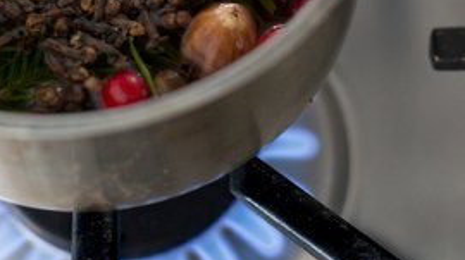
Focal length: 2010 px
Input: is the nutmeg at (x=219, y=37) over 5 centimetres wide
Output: no
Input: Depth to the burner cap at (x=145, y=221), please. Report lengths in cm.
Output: Looks like 57.9 centimetres.
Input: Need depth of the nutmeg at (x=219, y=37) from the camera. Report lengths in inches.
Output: Roughly 21.1 inches.
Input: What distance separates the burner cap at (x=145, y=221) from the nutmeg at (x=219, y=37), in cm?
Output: Roughly 7.3 centimetres in a straight line.
